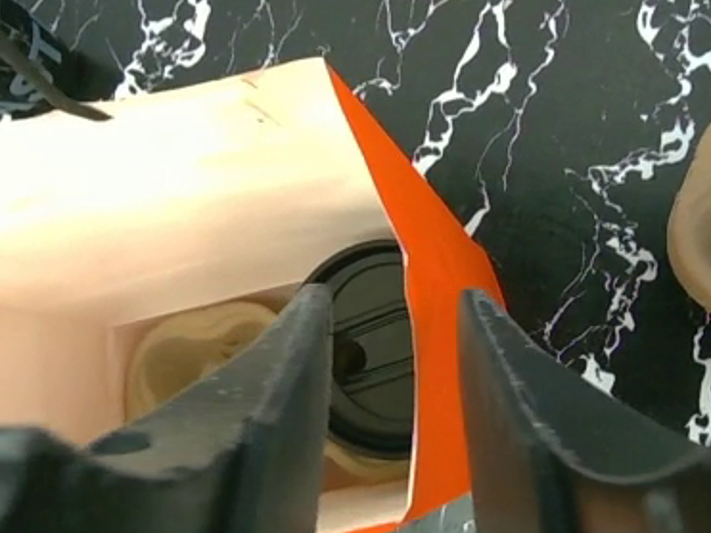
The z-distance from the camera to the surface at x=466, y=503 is 41cm.
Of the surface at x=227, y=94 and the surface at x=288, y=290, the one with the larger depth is the surface at x=288, y=290.
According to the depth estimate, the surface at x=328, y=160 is 25cm from the camera.
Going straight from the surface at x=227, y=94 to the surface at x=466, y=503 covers 29cm.
